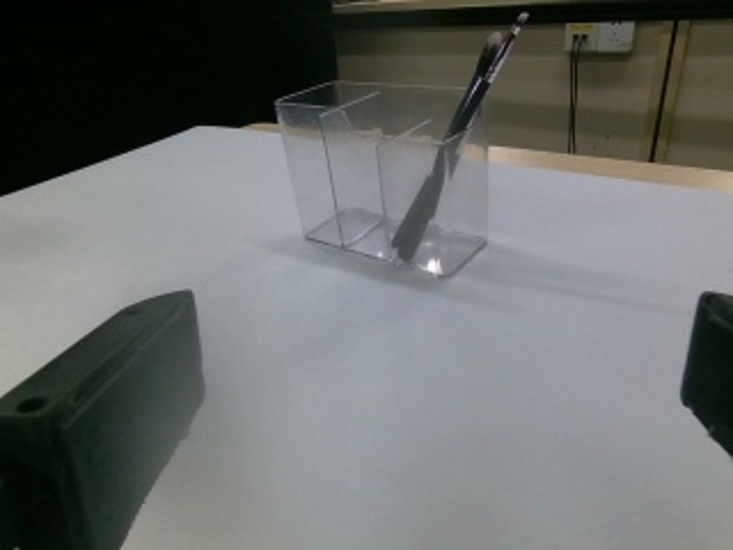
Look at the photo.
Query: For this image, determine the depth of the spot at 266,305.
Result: 30.5 cm
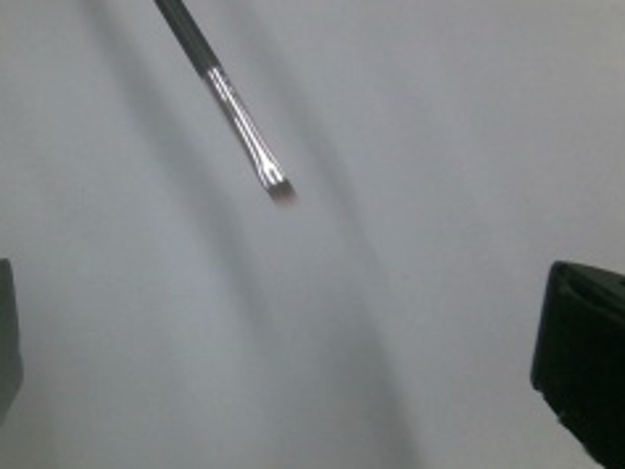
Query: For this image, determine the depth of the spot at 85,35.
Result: 18.2 cm
